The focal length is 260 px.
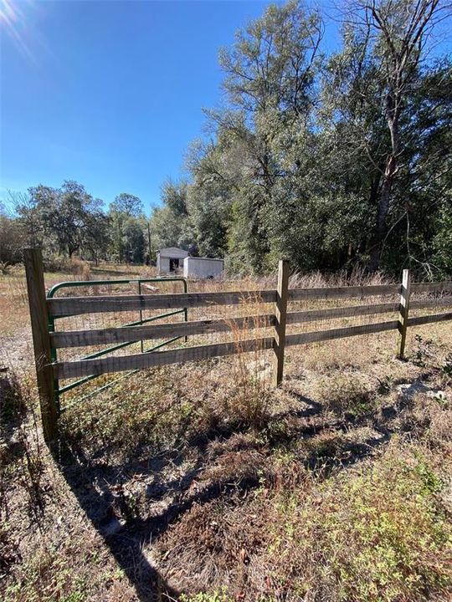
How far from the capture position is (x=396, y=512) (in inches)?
55.0

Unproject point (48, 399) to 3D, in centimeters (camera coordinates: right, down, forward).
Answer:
(-145, 80, 214)

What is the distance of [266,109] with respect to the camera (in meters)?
13.6

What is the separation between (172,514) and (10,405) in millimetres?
2314

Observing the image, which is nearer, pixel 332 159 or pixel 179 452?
pixel 179 452

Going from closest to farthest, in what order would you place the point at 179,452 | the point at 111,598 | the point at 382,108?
the point at 111,598
the point at 179,452
the point at 382,108

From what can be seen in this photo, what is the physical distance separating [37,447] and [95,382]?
119cm

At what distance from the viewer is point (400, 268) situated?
10.3m

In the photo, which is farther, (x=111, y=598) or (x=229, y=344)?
(x=229, y=344)

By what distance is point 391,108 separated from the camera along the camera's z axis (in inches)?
379

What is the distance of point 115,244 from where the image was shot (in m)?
46.3

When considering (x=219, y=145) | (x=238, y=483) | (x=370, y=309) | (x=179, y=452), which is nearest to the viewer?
(x=238, y=483)

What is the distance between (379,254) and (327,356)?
8596mm

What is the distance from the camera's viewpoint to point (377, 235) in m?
10.5

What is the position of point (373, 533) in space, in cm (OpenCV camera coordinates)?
(75, 118, 133)

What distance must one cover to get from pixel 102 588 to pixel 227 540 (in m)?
0.64

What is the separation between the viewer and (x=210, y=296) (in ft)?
9.12

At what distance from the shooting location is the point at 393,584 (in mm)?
1175

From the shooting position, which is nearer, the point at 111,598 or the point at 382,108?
the point at 111,598

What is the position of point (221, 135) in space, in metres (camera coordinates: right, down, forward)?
(-0.28, -10.02, 15.82)

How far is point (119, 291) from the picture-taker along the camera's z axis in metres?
12.1

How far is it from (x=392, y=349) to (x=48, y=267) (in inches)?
942

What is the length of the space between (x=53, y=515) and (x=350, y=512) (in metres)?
1.79
